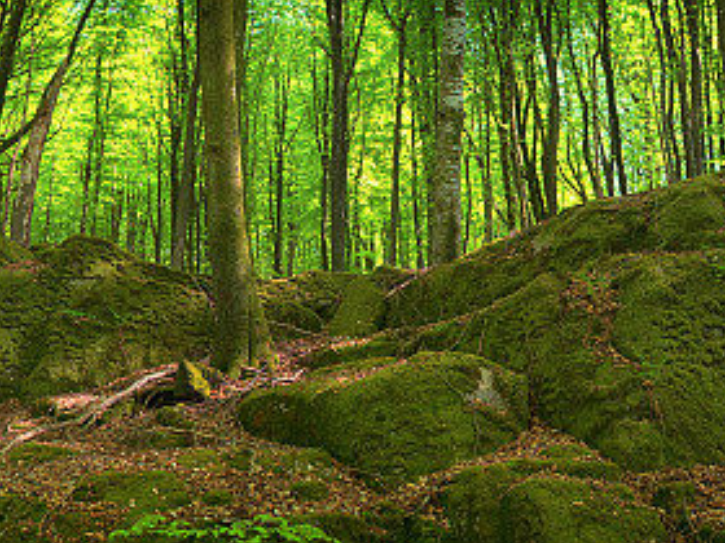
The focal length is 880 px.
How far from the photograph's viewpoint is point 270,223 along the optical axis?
26.6 meters

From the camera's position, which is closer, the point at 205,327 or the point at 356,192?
the point at 205,327

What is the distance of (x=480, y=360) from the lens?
8.23 meters

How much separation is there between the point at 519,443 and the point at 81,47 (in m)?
16.0

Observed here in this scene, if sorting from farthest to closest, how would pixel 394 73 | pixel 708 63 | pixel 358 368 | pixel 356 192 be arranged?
1. pixel 356 192
2. pixel 394 73
3. pixel 708 63
4. pixel 358 368

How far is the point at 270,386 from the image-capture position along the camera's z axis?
29.1 feet

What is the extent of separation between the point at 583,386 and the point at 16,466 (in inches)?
194

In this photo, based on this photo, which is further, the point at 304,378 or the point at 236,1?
the point at 236,1

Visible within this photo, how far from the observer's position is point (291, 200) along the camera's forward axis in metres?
28.0

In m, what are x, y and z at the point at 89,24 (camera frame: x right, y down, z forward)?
(-5.60, -5.16, 19.16)

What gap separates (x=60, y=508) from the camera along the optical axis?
634 centimetres

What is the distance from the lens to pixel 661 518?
20.0ft

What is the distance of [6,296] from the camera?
12455mm

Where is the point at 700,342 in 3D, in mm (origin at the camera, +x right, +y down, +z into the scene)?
(3262, 684, 8132)

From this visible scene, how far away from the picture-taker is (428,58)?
1849 centimetres

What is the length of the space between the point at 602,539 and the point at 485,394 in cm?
241

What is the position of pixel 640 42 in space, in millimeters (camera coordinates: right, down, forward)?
(6765, -5515, 20675)

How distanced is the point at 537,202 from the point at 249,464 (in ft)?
33.6

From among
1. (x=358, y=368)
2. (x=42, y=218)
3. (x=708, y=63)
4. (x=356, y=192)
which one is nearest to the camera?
(x=358, y=368)

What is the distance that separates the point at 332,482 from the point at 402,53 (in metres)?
13.8

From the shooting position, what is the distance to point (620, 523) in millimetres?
5778

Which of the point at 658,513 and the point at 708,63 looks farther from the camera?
the point at 708,63

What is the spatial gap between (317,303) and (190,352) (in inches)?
87.7
